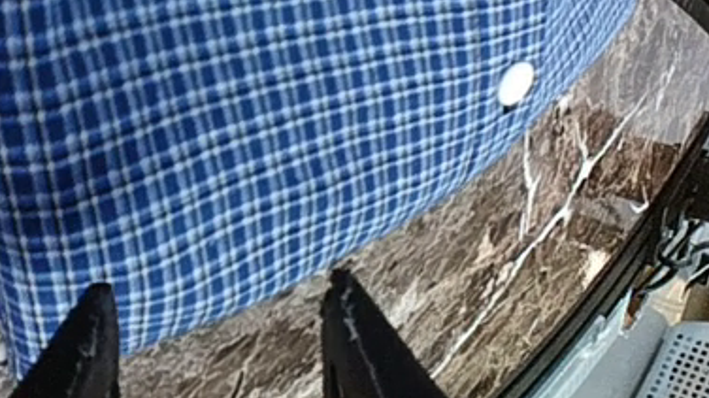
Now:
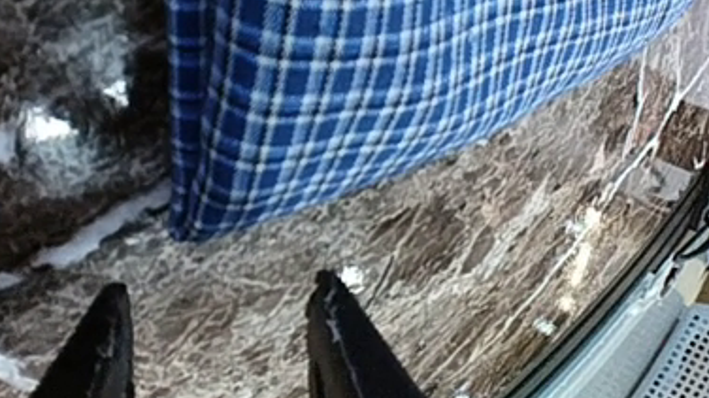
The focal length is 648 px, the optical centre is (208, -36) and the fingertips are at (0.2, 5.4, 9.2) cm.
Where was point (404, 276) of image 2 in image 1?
[261, 384]
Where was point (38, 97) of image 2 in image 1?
out of view
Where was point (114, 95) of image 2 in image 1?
out of view
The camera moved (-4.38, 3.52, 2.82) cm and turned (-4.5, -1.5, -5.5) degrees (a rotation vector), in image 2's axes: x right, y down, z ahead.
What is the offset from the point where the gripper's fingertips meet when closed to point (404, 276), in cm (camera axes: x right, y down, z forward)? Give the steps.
Match in image 1: (261, 384)
Lens distortion: too large to triangulate
Depth ≈ 15.6 cm
Right of the camera ≈ 5.3 cm
Down from the camera ≈ 8.4 cm
Offset = (right, down, depth) - fingertips = (5.3, 8.4, 15.6) - (0.2, 5.4, 9.2) = (5.1, 3.0, 6.4) cm
Between the fingers? no
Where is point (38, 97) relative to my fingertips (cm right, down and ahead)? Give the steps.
Match in image 1: out of view, so can't triangulate
Depth ≈ 9.1 cm
Right of the camera = (x - centre x) · depth / focal length = (38 - 208) · 9.1 / 648 = -2.4 cm
Down from the camera = (y - centre y) · depth / focal length = (97 - (-36)) · 9.1 / 648 = 1.9 cm
Offset = (right, down, depth) - fingertips = (-2.4, 1.9, 9.1) - (0.2, 5.4, 9.2) = (-2.6, -3.5, -0.1) cm
Between the fingers? no
